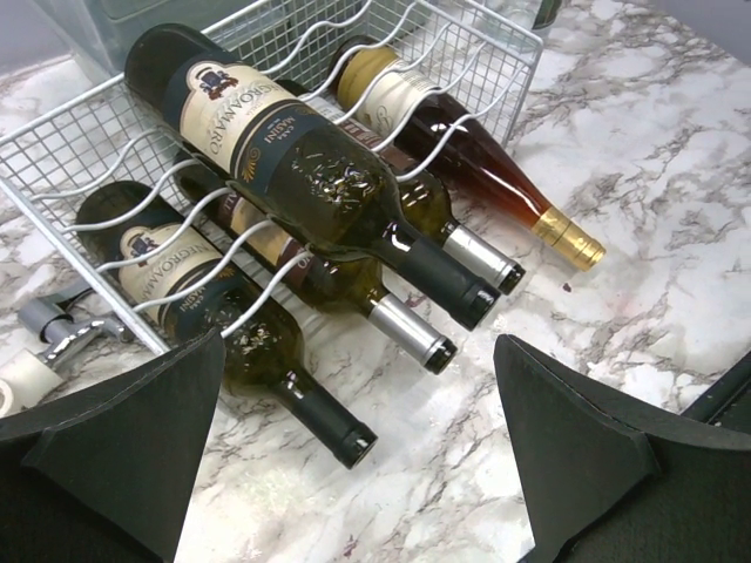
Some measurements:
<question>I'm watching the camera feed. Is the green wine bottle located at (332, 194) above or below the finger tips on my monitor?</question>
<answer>In the 2D image, the green wine bottle located at (332, 194) is above the finger tips.</answer>
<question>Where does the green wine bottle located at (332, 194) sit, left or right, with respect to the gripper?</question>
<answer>From the hand's current position, the green wine bottle located at (332, 194) is to the left.</answer>
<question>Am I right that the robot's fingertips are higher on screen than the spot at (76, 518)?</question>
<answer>Yes.</answer>
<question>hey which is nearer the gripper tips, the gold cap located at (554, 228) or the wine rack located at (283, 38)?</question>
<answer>Of the gold cap located at (554, 228) and the wine rack located at (283, 38), the fingers are closer to the gold cap.</answer>
